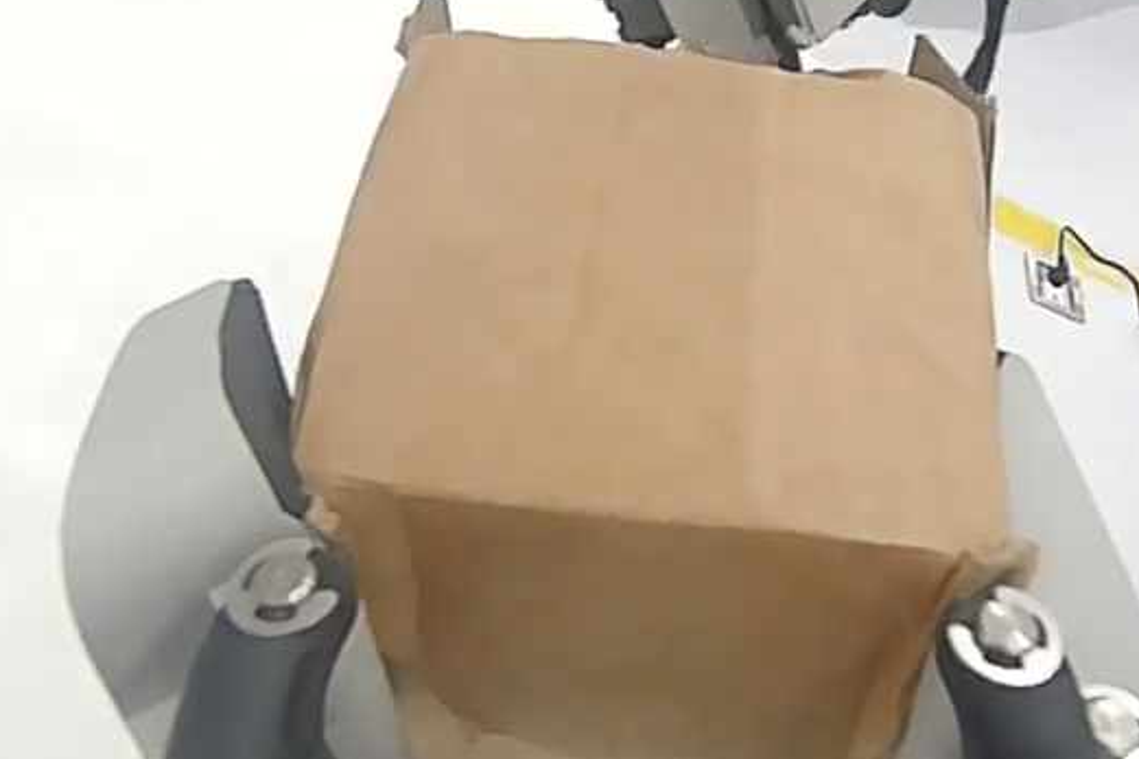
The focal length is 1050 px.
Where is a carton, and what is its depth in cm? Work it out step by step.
Position in the image: (656, 311)
Edge pixels: (296, 416), (1005, 491)
Size in pixels = √((1005 - 296)² + (491 - 416)²) = 713 px
Actual size ≈ 6.8 cm
Distance from the camera = focal length · actual size / size in pixels = 1050 · 6.8 / 713 = 10.0 cm
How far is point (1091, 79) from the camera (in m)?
2.44
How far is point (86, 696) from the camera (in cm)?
34.2
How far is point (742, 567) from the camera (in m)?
0.10
